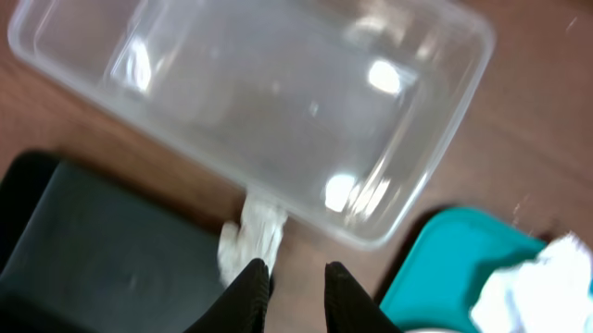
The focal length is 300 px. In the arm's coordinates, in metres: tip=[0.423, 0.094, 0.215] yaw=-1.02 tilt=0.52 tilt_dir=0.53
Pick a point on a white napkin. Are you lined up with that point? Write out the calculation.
White napkin: pixel (534, 301)
Where the gripper would land: (293, 214)
Gap right in the picture ~ 0.229 m
Gap up in the picture ~ -0.077 m
Picture right, in the arm's axes = (cos(yaw), sin(yaw)) = (cos(-1.02), sin(-1.02)) = (0.523, -0.852)
Picture up, in the arm's axes = (-sin(yaw), cos(yaw)) = (0.852, 0.523)
Move = gap right * picture right + gap up * picture up = 0.229 * (0.523, -0.852) + (-0.077) * (0.852, 0.523) = (0.054, -0.235) m
Goal = tip + move = (0.423, 0.094) + (0.054, -0.235) = (0.477, -0.141) m
Distance to move = sqrt(0.054**2 + (-0.235)**2) = 0.241 m
Lined up (within 0.02 m)? 0.241 >= 0.02, so no
